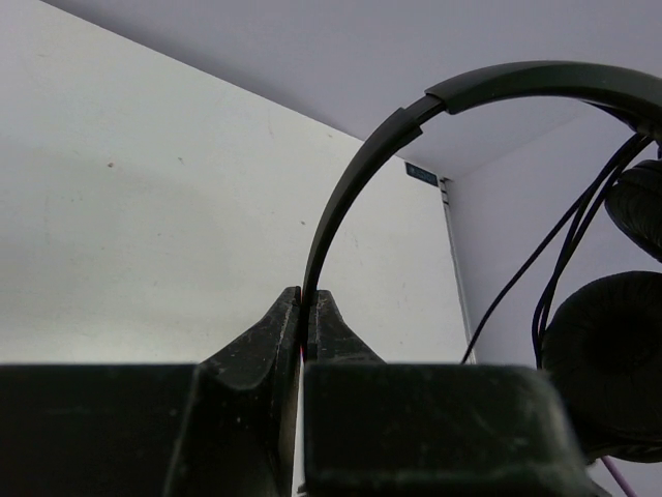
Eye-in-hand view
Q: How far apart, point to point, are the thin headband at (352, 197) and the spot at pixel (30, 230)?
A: Around 44.5 cm, point to point.
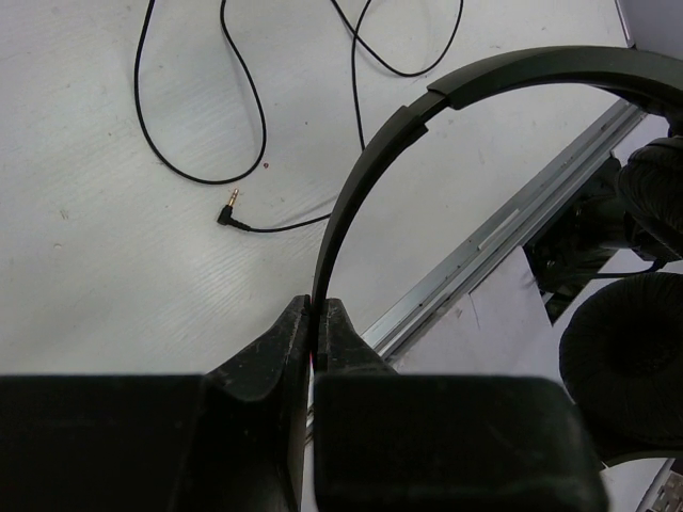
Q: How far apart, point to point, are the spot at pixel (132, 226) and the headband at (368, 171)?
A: Around 21.6 cm, point to point.
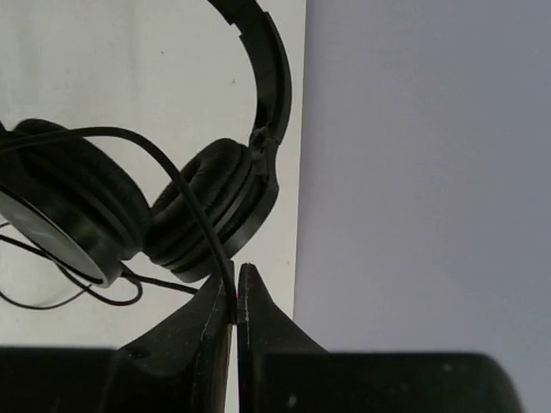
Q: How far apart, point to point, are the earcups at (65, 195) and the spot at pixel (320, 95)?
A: Around 57.7 cm, point to point.
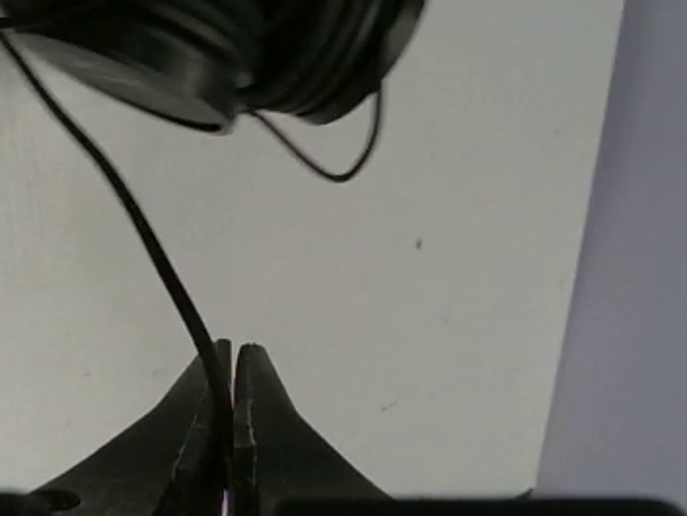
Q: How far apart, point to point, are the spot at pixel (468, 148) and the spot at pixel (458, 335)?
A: Around 13.5 cm, point to point.
